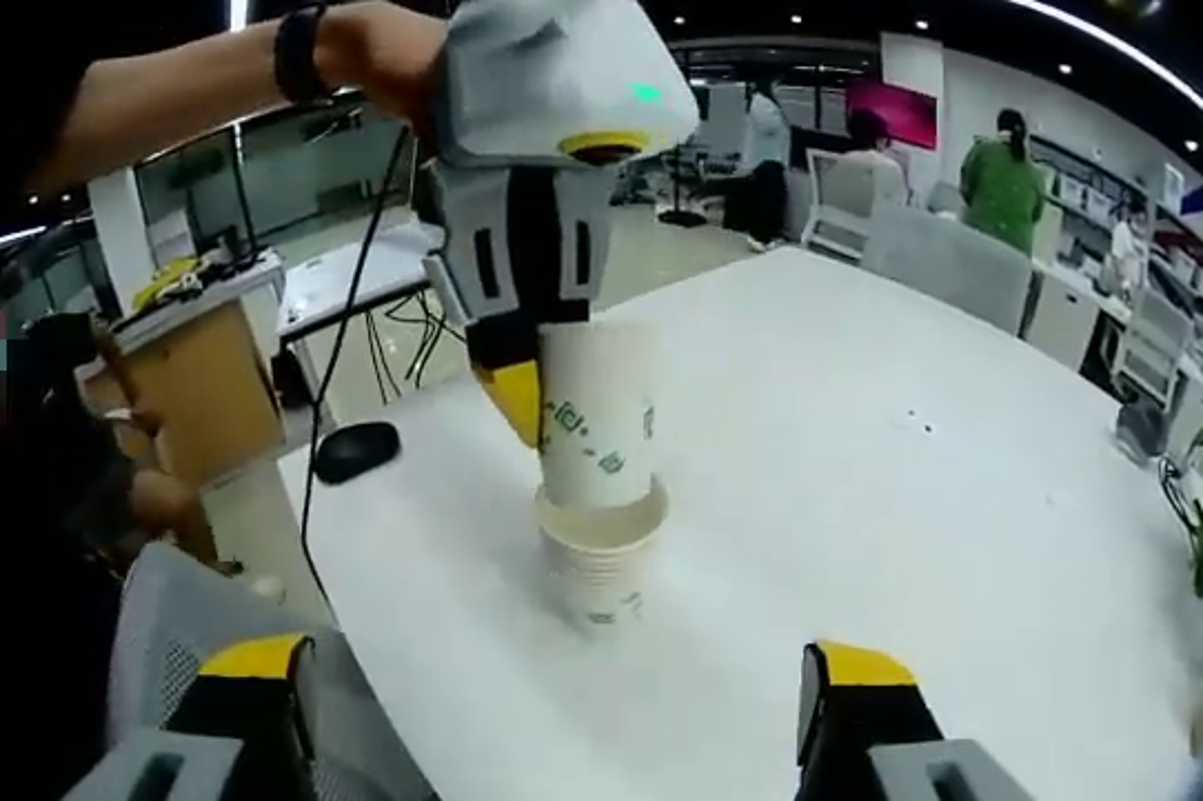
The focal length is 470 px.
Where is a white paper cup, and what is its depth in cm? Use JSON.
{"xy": [600, 367], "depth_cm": 19.1}
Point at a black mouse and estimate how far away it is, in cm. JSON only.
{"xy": [358, 449], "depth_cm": 45.4}
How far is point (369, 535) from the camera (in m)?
0.383
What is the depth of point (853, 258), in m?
1.466
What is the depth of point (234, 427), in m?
1.552
